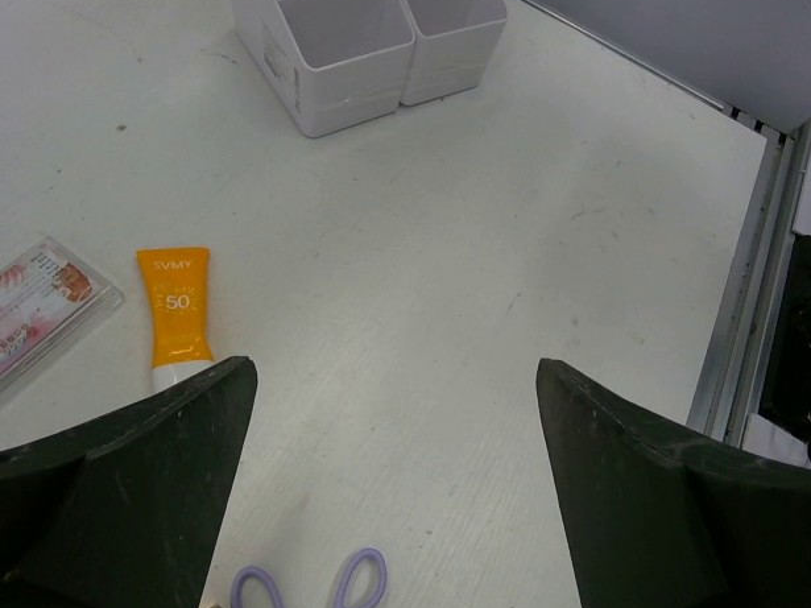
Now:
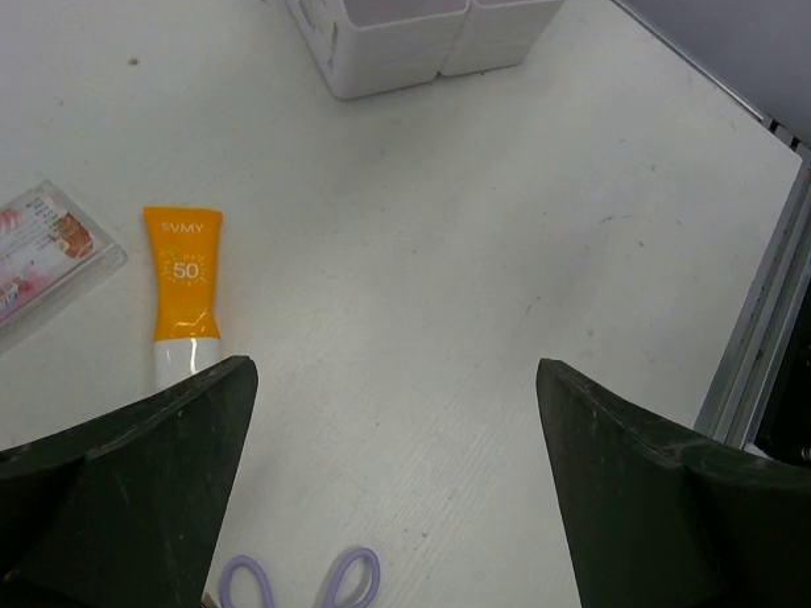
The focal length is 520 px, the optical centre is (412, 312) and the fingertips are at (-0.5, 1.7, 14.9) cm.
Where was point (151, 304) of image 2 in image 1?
[148, 337]
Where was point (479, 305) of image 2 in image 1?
[461, 307]
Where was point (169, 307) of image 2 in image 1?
[164, 336]
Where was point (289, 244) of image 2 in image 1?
[273, 271]
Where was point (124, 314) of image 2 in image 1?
[125, 349]
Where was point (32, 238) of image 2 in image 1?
[37, 288]
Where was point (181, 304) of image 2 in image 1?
[175, 332]
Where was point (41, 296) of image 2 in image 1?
[47, 338]
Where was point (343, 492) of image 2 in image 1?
[345, 496]
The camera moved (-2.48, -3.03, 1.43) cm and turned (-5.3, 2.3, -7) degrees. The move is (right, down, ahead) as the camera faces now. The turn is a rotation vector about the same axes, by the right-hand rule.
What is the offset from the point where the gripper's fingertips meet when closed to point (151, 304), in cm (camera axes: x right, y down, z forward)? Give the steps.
In image 1: (148, 337)
Lens distortion: small
With the camera's turn undone = (148, 337) rotated by (5.3, -2.3, 7) degrees = (122, 255)
Shift in y = 255 − 304 = -49 px
Pixels from centre = 255 − 312 = -57 px
Depth = (focal length × move down − pixels from centre × move ahead) ÷ shift = (520 × (-3.03) − (-57) × 1.43) ÷ (-49) = (-1575.6 − (-81.51)) ÷ (-49) = -1494.09 ÷ (-49) = 30.5 cm
Right of the camera = (x − centre x) × depth ÷ focal length = (151 − 412) × 30.5 ÷ 520 = -15.3 cm
Down from the camera = (y − centre y) × depth ÷ focal length = (304 − 312) × 30.5 ÷ 520 = -0.5 cm
From the fingertips = (right, down, depth) − fingertips = (-15.3, -0.5, 30.5) − (-0.5, 1.7, 14.9) = (-14.8, -2.2, 15.6) cm
Would the fingertips close on that exact spot? no
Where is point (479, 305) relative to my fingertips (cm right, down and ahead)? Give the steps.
In image 1: (461, 307)
Lens distortion: small
With the camera's turn undone = (461, 307) rotated by (5.3, -2.3, 7) degrees = (443, 264)
Shift in y = 264 − 305 = -41 px
Pixels from centre = 264 − 312 = -48 px
Depth = (focal length × move down − pixels from centre × move ahead) ÷ shift = (520 × (-3.03) − (-48) × 1.43) ÷ (-41) = (-1575.6 − (-68.64)) ÷ (-41) = -1506.96 ÷ (-41) = 36.8 cm
Right of the camera = (x − centre x) × depth ÷ focal length = (479 − 412) × 36.8 ÷ 520 = 4.7 cm
Down from the camera = (y − centre y) × depth ÷ focal length = (305 − 312) × 36.8 ÷ 520 = -0.5 cm
From the fingertips = (right, down, depth) − fingertips = (4.7, -0.5, 36.8) − (-0.5, 1.7, 14.9) = (5.2, -2.2, 21.9) cm
Would the fingertips close on that exact spot? no
